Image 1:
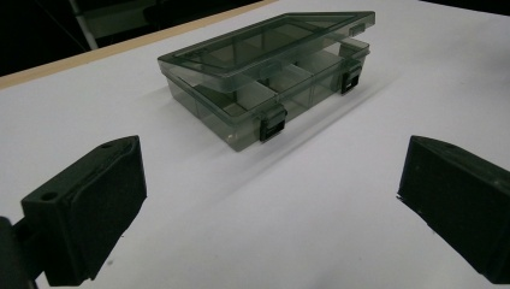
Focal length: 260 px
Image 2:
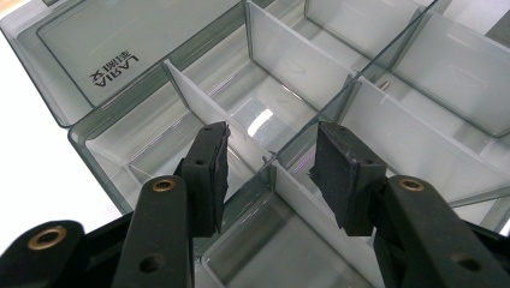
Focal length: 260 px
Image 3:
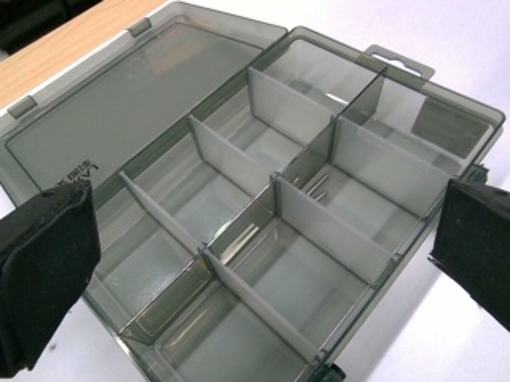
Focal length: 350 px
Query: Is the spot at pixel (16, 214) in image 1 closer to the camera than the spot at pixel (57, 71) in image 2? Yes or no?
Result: No
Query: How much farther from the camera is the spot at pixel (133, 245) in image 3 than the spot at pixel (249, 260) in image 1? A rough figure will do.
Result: 1 in
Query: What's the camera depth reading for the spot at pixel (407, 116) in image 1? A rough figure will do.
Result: 10 in
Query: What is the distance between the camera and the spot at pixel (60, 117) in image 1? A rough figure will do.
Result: 11 in
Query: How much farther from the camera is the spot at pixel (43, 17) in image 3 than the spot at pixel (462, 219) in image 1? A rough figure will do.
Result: 56 in
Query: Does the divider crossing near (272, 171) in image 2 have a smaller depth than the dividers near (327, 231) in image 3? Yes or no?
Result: Yes
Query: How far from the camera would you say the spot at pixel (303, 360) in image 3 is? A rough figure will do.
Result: 6 in
